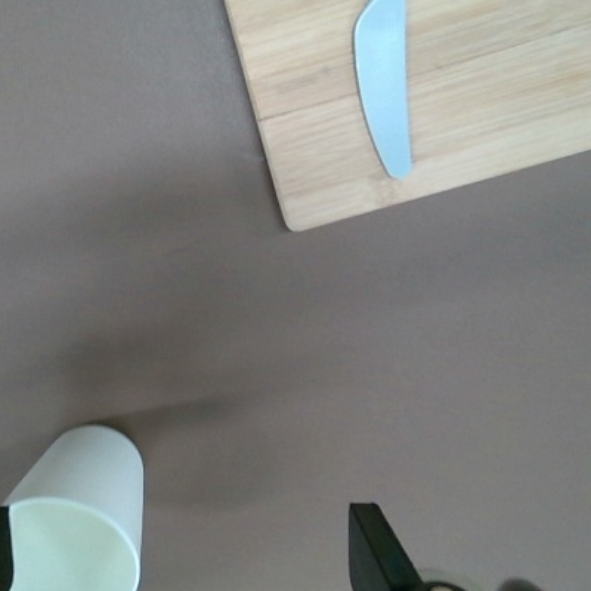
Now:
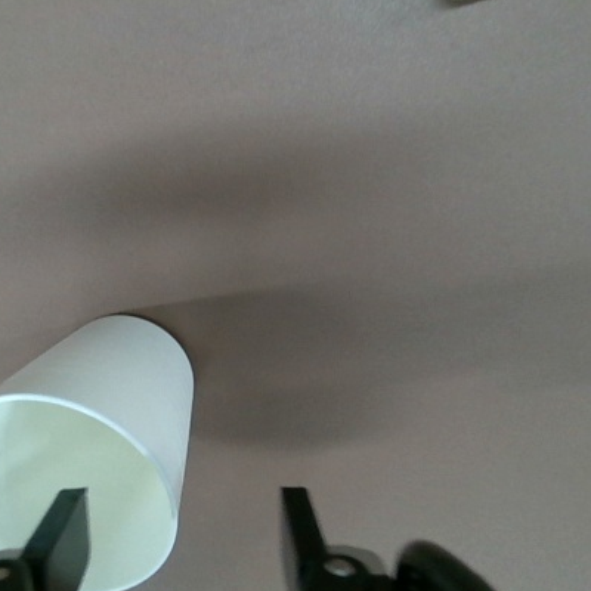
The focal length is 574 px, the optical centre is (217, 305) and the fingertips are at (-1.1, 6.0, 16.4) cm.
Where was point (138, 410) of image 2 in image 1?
[110, 499]
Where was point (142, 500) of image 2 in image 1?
[113, 557]
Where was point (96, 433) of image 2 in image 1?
[83, 518]
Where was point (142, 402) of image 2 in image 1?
[112, 493]
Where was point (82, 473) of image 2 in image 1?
[69, 545]
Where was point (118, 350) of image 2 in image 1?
[91, 456]
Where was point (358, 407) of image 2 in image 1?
[259, 476]
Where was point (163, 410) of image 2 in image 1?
[127, 495]
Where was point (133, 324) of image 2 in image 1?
[98, 432]
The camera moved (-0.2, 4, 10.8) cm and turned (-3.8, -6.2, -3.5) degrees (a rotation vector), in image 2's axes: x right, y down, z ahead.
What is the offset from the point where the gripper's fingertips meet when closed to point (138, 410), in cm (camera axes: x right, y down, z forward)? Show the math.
Match in image 1: (110, 499)
Lens distortion: small
With the camera's turn undone = (110, 499) rotated by (3.8, 6.2, 3.5) degrees = (165, 450)
Shift in y = 450 - 410 = 40 px
Pixels from centre = 450 - 305 = 145 px
Depth = (focal length * move down - pixels from centre * move ahead) / shift = (574 * 4 - 145 * 10.8) / 40 = (2296 - 1566) / 40 = 730 / 40 = 18.2 cm
Right of the camera = (x - centre x) * depth / focal length = (138 - 217) * 18.2 / 574 = -2.5 cm
Down from the camera = (y - centre y) * depth / focal length = (410 - 305) * 18.2 / 574 = 3.3 cm
From the fingertips = (right, down, depth) - fingertips = (-2.5, 3.3, 18.2) - (-1.1, 6.0, 16.4) = (-1.4, -2.7, 1.8) cm
Between the fingers? no
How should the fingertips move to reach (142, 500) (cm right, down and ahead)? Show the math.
Match in image 1: (113, 557)
Lens distortion: small
With the camera's turn undone = (113, 557) rotated by (3.8, 6.2, 3.5) degrees = (165, 505)
Shift in x = 165 - 142 = 23 px
Pixels from centre = 165 - 217 = -52 px
Depth = (focal length * move right - pixels from centre * move ahead) / shift = (574 * (-0.2) - (-52) * 10.8) / 23 = (-114.8 - (-561.6)) / 23 = 446.8 / 23 = 19.4 cm
Right of the camera = (x - centre x) * depth / focal length = (142 - 217) * 19.4 / 574 = -2.5 cm
Down from the camera = (y - centre y) * depth / focal length = (500 - 305) * 19.4 / 574 = 6.6 cm
From the fingertips = (right, down, depth) - fingertips = (-2.5, 6.6, 19.4) - (-1.1, 6.0, 16.4) = (-1.4, 0.6, 3.0) cm
Between the fingers? no
